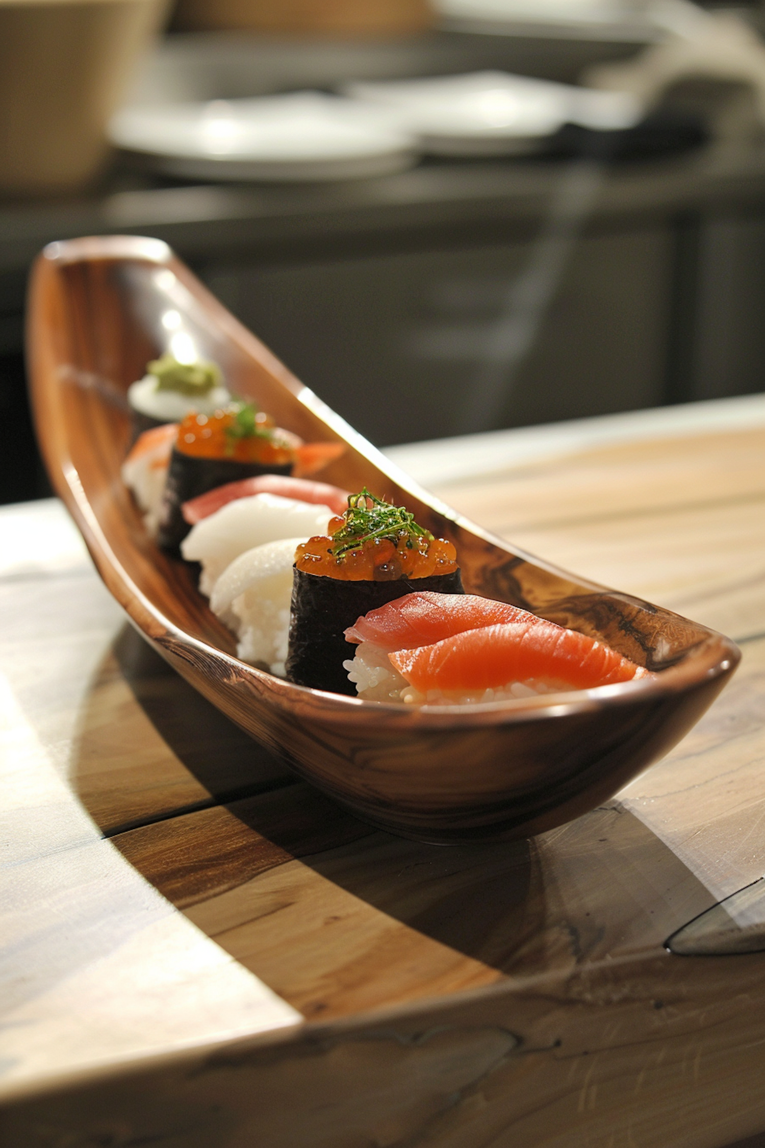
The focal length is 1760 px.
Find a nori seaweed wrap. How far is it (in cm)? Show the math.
Location: (358, 583)
Endpoints: (287, 675), (413, 517)
Size in pixels = √((413 − 287)² + (675 − 517)²) = 202 px
Physical size ≈ 5.8 cm
Depth = focal length × physical size / size in pixels = 1760 × 5.8 / 202 = 50.5 cm
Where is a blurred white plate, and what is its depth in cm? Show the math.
Location: (268, 138)
Endpoints: (109, 133), (414, 143)
Size in pixels = √((414 − 109)² + (143 − 133)²) = 305 px
Physical size ≈ 21.9 cm
Depth = focal length × physical size / size in pixels = 1760 × 21.9 / 305 = 126.4 cm
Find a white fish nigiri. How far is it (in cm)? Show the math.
Location: (249, 530)
Endpoints: (183, 556), (328, 506)
Size in pixels = √((328 − 183)² + (556 − 506)²) = 153 px
Physical size ≈ 5.1 cm
Depth = focal length × physical size / size in pixels = 1760 × 5.1 / 153 = 58.7 cm
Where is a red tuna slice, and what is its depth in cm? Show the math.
Location: (515, 660)
Endpoints: (391, 663), (646, 669)
Size in pixels = √((646 − 391)² + (669 − 663)²) = 255 px
Physical size ≈ 6.6 cm
Depth = focal length × physical size / size in pixels = 1760 × 6.6 / 255 = 45.6 cm
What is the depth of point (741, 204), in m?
1.444
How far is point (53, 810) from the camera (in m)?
0.499
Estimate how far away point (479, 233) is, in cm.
136.2
